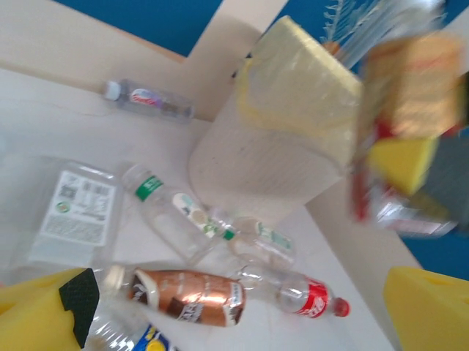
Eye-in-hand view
Compared with the red-label bottle located at (311,297), which side edge of the frame is the brown-label bottle located at (187,296) farther from, left or right? -> right
Trading the positions of the red-label bottle located at (311,297) and the brown-label bottle located at (187,296), which of them, the red-label bottle located at (311,297) or the brown-label bottle located at (187,296), moves to the right? -> the brown-label bottle
